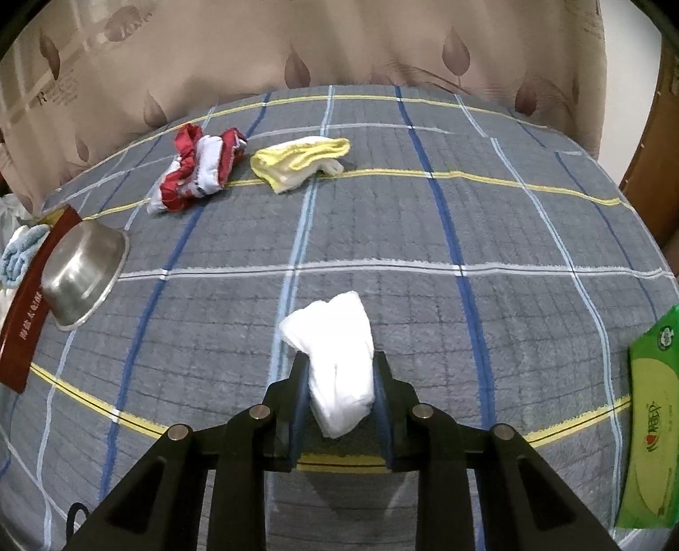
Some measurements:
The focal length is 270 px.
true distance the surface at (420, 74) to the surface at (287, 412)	19.6 inches
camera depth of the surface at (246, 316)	5.9 inches
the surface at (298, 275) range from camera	6.5 inches
